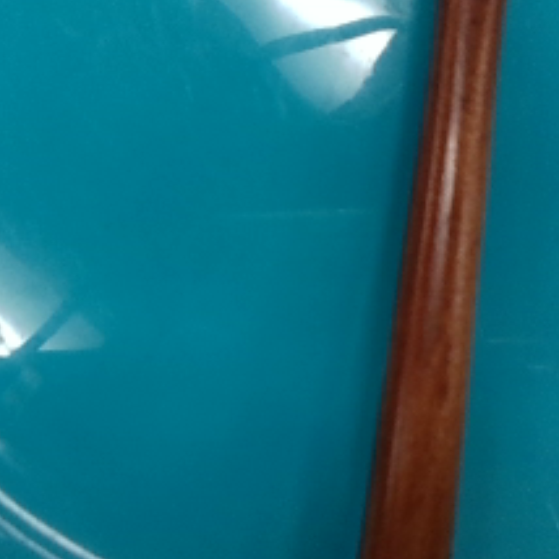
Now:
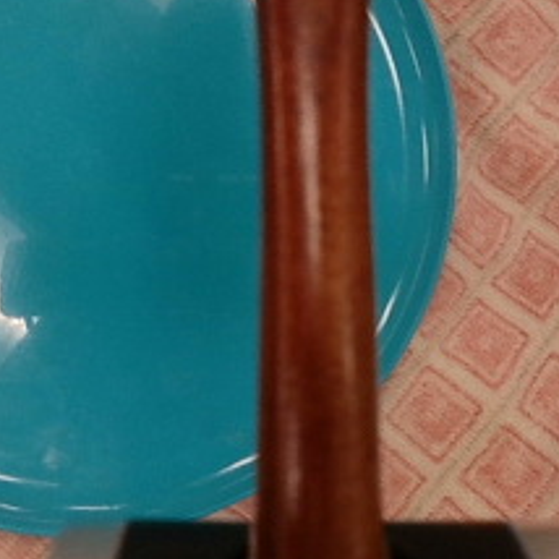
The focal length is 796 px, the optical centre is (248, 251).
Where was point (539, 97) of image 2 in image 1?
out of view
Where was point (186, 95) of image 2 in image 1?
out of view
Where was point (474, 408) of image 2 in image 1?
out of view
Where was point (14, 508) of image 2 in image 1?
out of view
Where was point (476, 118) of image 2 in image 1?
out of view
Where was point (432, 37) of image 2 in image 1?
out of view
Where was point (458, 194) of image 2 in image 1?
out of view
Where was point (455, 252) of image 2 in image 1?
out of view
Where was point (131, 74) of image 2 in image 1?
out of view
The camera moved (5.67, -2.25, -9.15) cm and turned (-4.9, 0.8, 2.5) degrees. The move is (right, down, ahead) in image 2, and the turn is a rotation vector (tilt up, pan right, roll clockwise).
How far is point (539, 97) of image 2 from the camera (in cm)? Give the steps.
In image 1: out of view, so can't triangulate
Depth by eye ≈ 20.5 cm
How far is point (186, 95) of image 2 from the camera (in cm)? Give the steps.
In image 1: out of view, so can't triangulate
Depth by eye ≈ 19.4 cm
